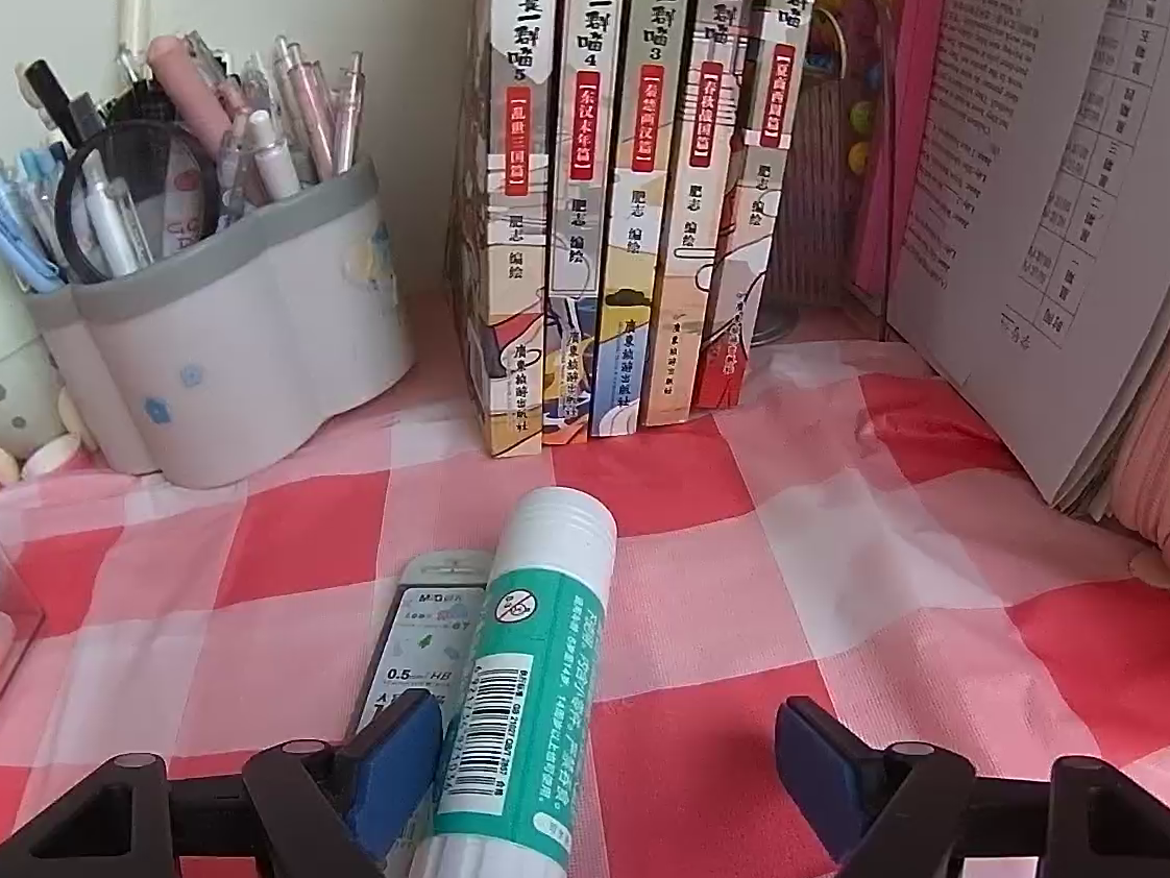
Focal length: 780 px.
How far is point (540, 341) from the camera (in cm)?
23.2
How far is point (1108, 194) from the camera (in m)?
0.17
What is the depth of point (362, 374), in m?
0.28
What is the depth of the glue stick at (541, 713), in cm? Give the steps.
Real size: about 2.6 cm
Opposite edges: (459, 701), (588, 720)
Size in pixels = sqrt((588 - 459)^2 + (720 - 701)^2) = 130 px
Depth = focal length * real size / size in pixels = 780 * 2.6 / 130 = 15.6 cm
